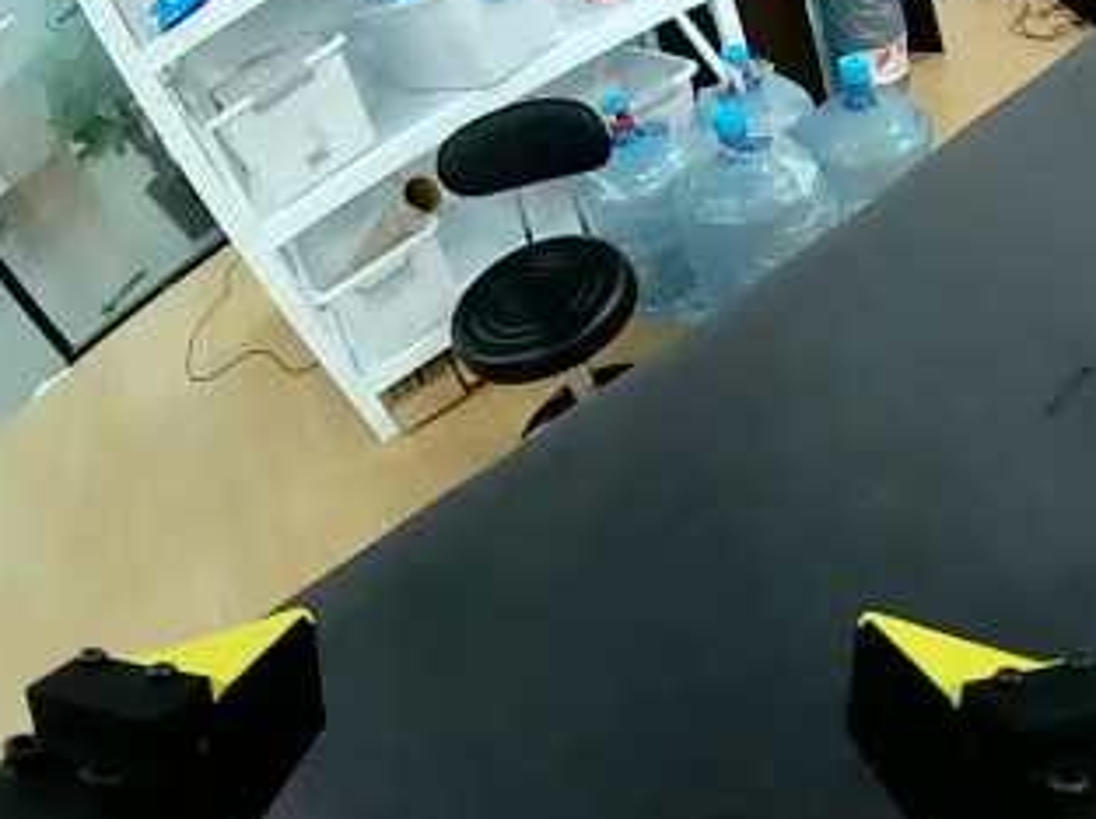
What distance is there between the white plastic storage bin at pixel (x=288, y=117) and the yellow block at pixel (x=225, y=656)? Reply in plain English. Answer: Roughly 1.320 m.
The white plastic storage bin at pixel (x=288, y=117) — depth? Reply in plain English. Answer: Close to 1.219 m.
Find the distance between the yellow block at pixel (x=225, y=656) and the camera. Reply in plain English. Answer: Close to 0.087 m.
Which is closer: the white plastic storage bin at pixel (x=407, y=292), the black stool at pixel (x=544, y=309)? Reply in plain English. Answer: That would be the black stool.
